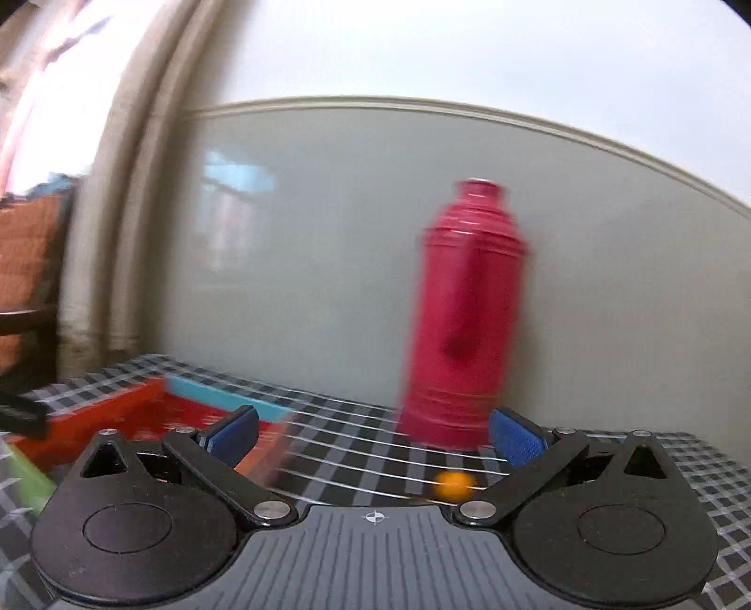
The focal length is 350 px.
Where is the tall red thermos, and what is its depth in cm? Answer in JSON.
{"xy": [465, 319], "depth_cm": 39.6}
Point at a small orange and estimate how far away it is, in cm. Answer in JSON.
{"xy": [453, 486], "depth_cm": 30.5}
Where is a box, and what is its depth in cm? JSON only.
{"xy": [118, 413], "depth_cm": 27.6}
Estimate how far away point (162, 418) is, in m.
0.348
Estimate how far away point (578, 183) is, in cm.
52.3
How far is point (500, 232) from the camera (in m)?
0.411
